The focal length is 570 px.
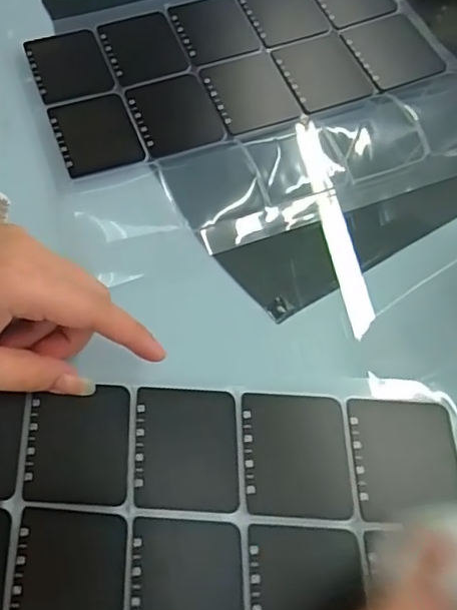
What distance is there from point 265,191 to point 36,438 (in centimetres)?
18.5

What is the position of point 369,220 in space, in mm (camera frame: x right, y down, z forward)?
(77, -53, 356)

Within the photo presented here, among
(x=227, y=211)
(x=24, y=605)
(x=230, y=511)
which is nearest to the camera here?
(x=24, y=605)

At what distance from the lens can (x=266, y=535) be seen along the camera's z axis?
288mm

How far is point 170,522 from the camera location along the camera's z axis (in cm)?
28.1

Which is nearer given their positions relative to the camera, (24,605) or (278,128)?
(24,605)

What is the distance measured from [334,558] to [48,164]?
0.819 feet

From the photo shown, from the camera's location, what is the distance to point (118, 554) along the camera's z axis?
0.889 ft

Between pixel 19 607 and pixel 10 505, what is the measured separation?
0.041 m

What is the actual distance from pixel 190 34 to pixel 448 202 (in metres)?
0.194

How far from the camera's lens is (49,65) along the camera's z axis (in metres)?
0.344

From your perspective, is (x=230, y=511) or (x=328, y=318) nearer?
(x=230, y=511)

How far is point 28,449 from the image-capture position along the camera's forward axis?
27.5cm

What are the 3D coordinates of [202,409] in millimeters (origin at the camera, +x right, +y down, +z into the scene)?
(-17, 50, 300)

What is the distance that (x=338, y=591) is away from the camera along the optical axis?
287 millimetres

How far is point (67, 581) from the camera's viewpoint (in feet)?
0.863

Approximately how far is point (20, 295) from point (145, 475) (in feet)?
0.353

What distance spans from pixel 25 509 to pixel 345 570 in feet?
0.482

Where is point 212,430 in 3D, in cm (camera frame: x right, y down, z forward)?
(-1.2, 5.9, 29.8)

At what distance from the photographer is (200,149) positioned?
34.7 centimetres

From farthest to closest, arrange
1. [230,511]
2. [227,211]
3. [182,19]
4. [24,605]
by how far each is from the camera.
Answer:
[182,19] > [227,211] > [230,511] > [24,605]

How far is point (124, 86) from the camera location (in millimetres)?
350

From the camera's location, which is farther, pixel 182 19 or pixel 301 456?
pixel 182 19
